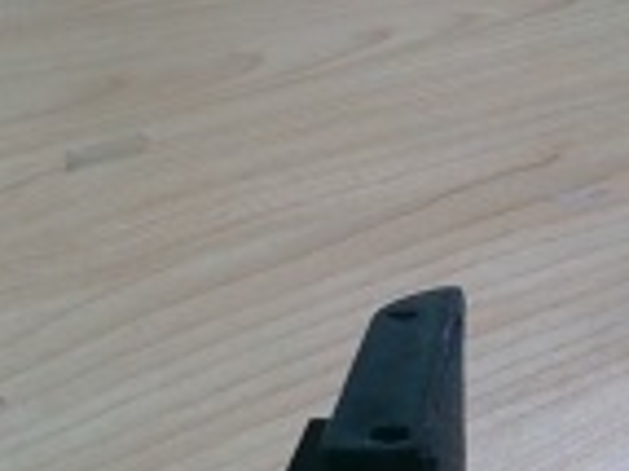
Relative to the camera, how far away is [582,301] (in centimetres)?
21.6

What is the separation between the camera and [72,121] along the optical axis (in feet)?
0.929

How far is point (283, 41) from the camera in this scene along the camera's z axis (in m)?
0.329

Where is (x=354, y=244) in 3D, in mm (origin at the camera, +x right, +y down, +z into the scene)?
(10, 2, 235)

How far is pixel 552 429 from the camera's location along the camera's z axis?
0.601 feet

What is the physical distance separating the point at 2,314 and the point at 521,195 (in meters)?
0.128

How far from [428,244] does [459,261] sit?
10 millimetres

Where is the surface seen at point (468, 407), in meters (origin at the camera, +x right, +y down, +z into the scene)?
(0.031, 0.034, 0.189)

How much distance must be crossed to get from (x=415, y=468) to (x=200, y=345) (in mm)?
134

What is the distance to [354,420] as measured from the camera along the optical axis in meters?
0.079

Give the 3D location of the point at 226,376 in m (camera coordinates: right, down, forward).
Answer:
(-0.017, 0.029, 0.198)

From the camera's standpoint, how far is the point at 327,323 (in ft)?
0.691

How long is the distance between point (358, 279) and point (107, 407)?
6.3 centimetres

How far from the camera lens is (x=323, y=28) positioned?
1.109 ft

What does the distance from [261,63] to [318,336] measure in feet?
0.436

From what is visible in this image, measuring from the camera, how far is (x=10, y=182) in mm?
257

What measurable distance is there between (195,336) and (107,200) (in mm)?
58

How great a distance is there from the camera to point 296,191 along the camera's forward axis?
25.4 cm
